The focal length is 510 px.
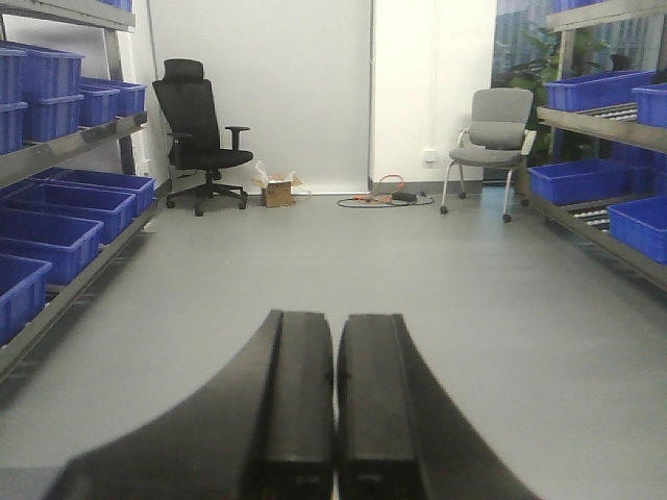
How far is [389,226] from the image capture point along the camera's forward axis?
10.346ft

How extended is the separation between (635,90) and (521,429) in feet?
4.899

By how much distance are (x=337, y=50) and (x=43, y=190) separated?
212.9cm

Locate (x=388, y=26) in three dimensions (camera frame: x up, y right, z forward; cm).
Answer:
(137.3, 47.0, 353.8)

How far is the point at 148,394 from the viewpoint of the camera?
1.662 metres

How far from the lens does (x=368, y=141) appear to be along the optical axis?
381.6cm

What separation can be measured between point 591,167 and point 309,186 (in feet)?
6.193

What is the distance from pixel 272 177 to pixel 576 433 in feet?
8.825

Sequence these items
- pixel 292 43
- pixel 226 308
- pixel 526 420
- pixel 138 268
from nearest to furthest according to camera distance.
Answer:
pixel 526 420 → pixel 226 308 → pixel 138 268 → pixel 292 43

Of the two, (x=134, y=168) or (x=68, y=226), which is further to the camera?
(x=134, y=168)

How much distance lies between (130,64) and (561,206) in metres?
2.635

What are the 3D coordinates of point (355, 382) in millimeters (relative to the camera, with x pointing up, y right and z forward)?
(-26, 6, 86)

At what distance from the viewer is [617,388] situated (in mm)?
1625

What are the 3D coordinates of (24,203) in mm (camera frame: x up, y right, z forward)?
(107, -1341, 2366)

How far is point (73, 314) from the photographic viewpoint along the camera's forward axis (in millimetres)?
2203

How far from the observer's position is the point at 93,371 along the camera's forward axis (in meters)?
1.794

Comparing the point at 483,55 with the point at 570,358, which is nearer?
the point at 570,358

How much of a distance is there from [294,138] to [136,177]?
1.328 metres

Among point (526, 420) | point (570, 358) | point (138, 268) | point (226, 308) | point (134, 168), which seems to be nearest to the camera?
point (526, 420)

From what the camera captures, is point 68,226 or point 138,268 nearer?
point 68,226

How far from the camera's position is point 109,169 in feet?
9.876

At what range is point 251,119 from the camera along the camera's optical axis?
3.768 metres

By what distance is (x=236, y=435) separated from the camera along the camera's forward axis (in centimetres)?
7.2
